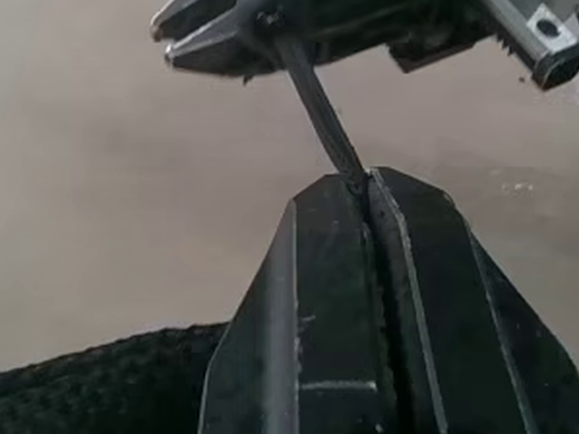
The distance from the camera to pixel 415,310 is seven centimetres.
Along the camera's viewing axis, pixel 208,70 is nineteen centimetres out.
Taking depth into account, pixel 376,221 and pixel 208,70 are twelve centimetres apart.
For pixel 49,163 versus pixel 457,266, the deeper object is pixel 49,163.
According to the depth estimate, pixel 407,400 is six centimetres from the camera.
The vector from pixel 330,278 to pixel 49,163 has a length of eighteen centimetres.
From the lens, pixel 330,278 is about seven centimetres away.
